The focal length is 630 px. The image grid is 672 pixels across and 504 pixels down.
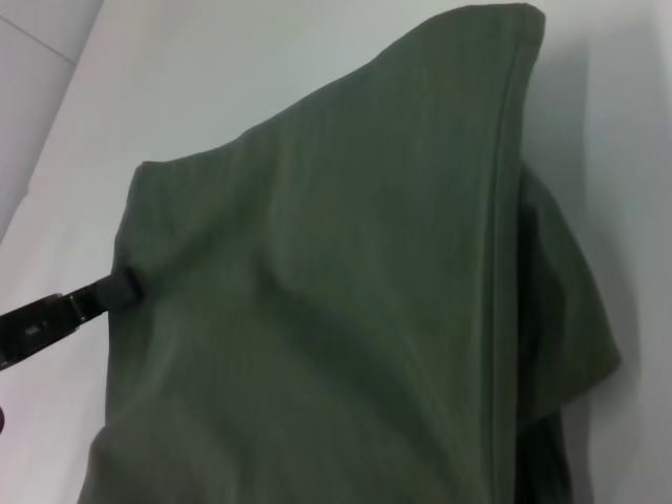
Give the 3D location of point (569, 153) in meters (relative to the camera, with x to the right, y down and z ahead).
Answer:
(0.093, -0.042, 0.263)

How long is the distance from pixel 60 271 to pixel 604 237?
562mm

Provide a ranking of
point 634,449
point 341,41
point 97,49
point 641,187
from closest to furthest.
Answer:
point 634,449 → point 641,187 → point 341,41 → point 97,49

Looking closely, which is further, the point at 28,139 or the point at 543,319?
the point at 28,139

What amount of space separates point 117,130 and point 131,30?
0.198 meters

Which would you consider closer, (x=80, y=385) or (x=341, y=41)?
(x=341, y=41)

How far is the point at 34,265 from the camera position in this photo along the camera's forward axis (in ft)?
2.363

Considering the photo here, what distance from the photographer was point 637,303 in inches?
8.78

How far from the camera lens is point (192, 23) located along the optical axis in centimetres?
67.4

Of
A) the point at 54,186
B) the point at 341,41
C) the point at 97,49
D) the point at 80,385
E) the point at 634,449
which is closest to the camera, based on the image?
the point at 634,449

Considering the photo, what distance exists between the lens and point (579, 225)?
0.250m

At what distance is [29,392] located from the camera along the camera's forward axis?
22.49 inches

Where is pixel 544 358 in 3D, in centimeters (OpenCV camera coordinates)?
(7.4, 3.8, 23.4)

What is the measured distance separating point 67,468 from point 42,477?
0.129ft

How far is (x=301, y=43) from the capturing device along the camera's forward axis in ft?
1.564

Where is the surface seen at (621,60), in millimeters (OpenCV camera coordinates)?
(116, -81, 267)

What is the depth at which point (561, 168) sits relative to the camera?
26.3cm

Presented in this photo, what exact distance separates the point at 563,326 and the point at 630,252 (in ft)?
0.115

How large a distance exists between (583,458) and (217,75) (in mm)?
461

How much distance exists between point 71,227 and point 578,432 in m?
0.595

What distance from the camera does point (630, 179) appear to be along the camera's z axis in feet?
0.790

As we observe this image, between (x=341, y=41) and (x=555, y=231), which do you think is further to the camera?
(x=341, y=41)

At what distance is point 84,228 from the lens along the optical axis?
2.138 ft
